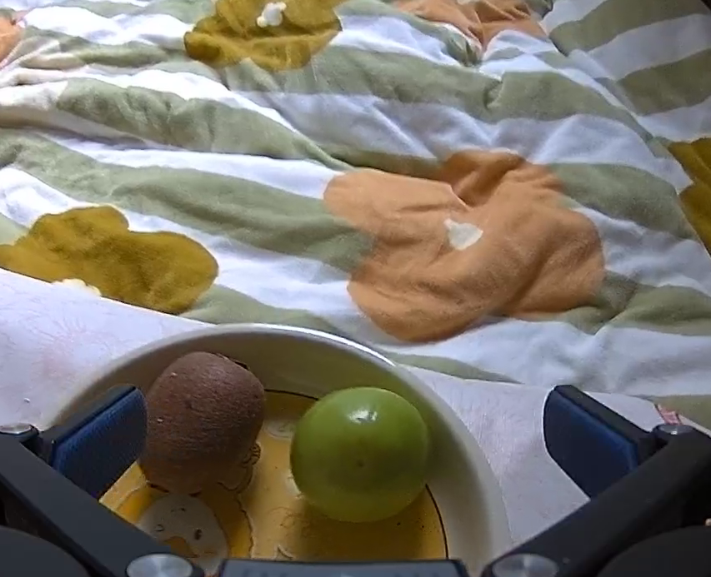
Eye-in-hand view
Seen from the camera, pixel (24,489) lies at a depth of 7.2 cm.
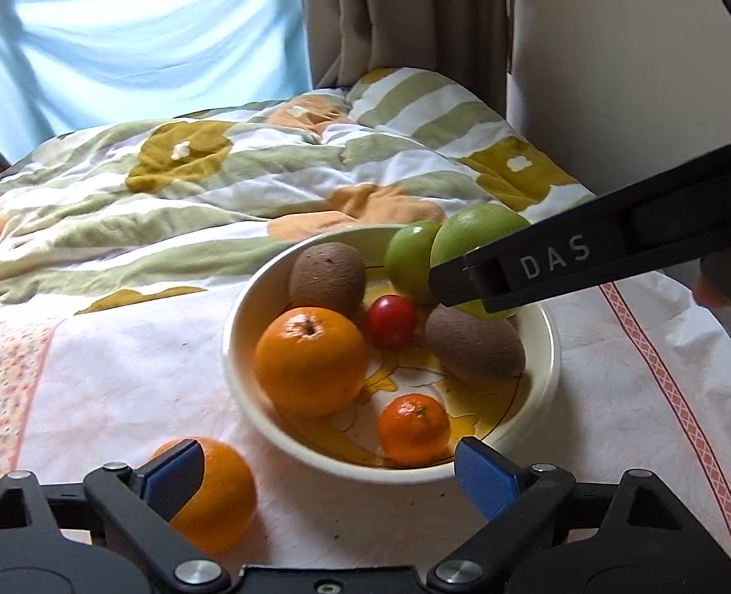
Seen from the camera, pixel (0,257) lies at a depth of 67.2 cm.
